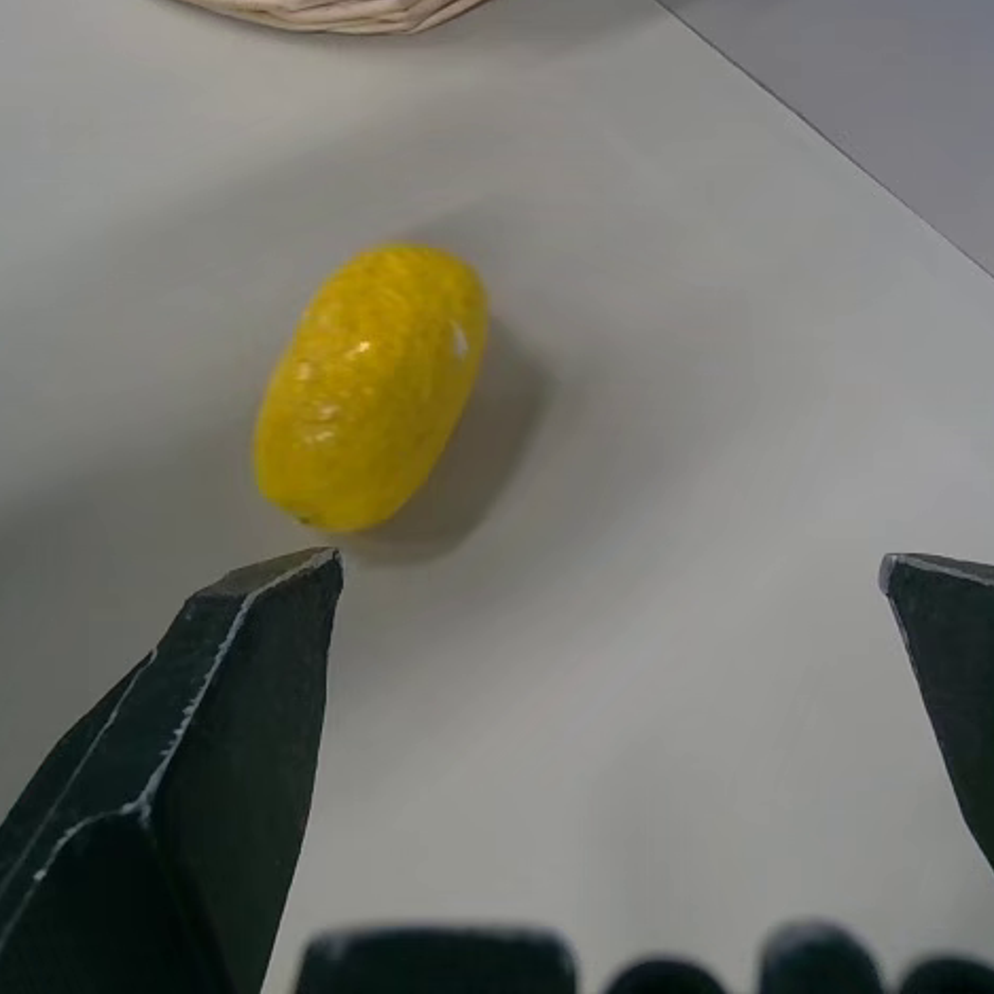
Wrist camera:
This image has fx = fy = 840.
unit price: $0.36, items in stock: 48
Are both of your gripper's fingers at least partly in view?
Yes, both of my gripper's fingers are partly in view.
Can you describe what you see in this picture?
A yellow, lemon-like object lies on a pale surface in front of my two dark gripper fingers, with the edge of a woven, basket-like item at the top.
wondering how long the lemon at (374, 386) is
74mm
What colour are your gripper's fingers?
My gripper's fingers are black.
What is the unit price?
The unit price is $0.36.
